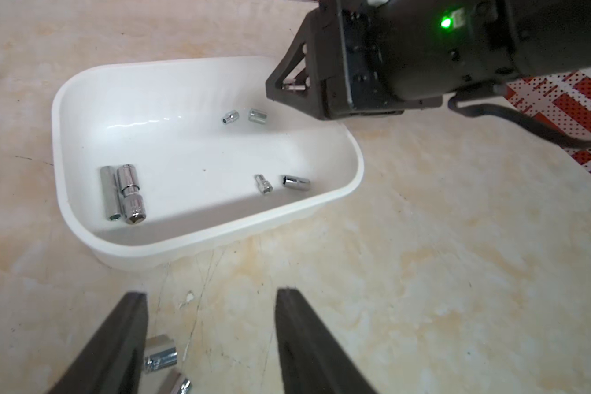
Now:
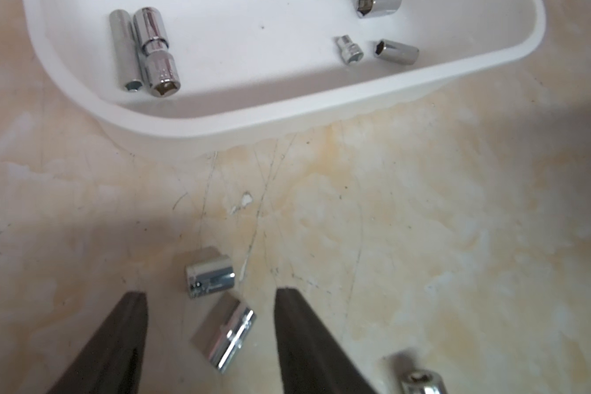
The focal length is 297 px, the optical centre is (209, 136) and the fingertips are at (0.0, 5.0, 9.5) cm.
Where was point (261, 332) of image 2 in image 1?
out of view
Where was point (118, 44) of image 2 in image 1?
[105, 189]
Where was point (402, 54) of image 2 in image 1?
[300, 184]
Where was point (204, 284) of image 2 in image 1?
[155, 361]
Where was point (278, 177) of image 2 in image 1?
[213, 279]
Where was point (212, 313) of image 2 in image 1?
[162, 387]
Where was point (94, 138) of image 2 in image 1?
[84, 257]
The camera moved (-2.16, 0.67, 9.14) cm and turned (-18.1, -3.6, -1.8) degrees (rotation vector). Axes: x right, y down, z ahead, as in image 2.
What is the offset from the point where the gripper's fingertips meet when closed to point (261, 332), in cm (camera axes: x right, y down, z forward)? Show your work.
In image 1: out of view, so can't triangulate
Estimated depth: about 13.6 cm
Right of the camera: about 2.4 cm
Down from the camera: about 8.4 cm
Offset = (right, down, depth) - fingertips = (2.4, 8.4, 13.6) - (0.0, 5.0, 9.5) = (2.4, 3.4, 4.1) cm
Would closing now pinch that exact spot? no
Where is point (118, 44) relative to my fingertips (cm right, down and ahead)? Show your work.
In image 1: (105, 189)
Lens distortion: small, but non-square pixels can throw off triangulation
Estimated depth: about 16.5 cm
Right of the camera: about -5.1 cm
Down from the camera: about -4.8 cm
Offset = (right, down, depth) - fingertips = (-5.1, -4.8, 16.5) - (0.0, 5.0, 9.5) = (-5.1, -9.8, 7.0) cm
Would closing now pinch that exact spot? no
